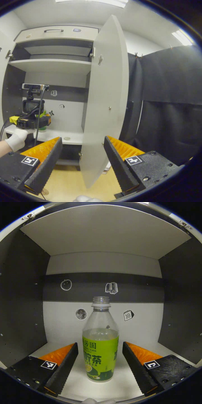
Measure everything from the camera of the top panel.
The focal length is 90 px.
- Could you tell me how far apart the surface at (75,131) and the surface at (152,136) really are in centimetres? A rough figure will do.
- A straight line from the surface at (75,131) to the surface at (152,136) would be 93 cm long.
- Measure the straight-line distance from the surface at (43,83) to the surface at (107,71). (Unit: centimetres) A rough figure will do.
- Straight-line distance, the surface at (43,83) to the surface at (107,71): 53 cm.
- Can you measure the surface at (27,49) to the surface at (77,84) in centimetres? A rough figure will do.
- A string stretched from the surface at (27,49) to the surface at (77,84) would measure 50 cm.
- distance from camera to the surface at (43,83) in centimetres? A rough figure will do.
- The surface at (43,83) has a depth from the camera of 54 cm.
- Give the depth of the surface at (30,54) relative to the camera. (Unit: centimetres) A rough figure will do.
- The estimated depth of the surface at (30,54) from the camera is 45 cm.
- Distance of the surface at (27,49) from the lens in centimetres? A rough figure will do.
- The surface at (27,49) sits 37 cm from the camera.
